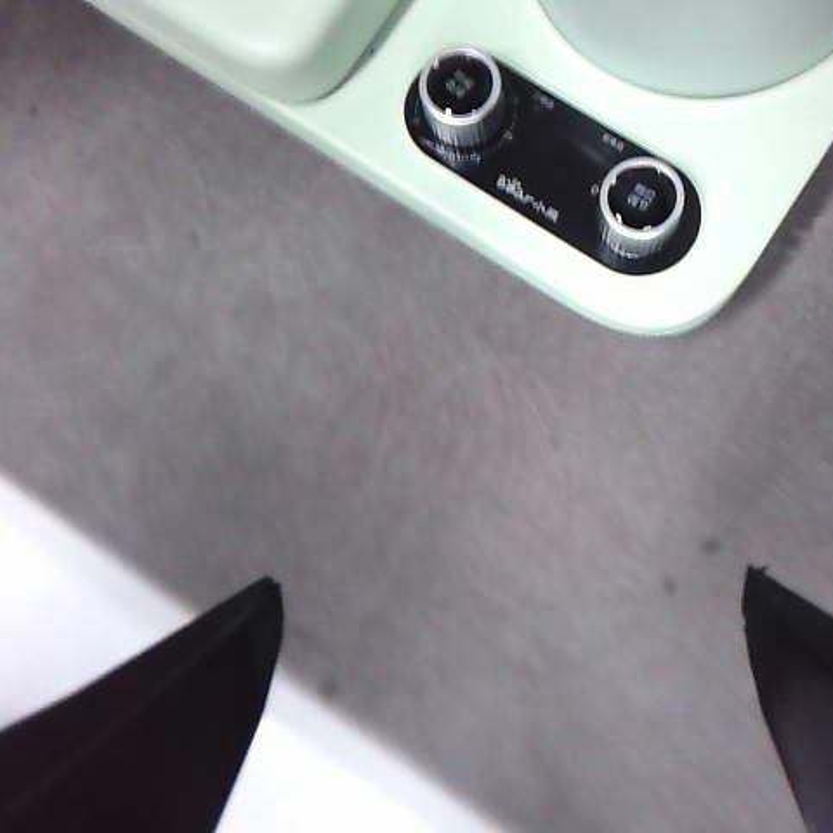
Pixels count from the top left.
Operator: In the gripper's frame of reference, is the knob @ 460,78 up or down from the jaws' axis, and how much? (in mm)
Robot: Up: 83 mm
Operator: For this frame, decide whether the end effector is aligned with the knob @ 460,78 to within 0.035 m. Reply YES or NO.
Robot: NO
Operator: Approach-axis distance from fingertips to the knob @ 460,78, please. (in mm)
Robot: About 233 mm
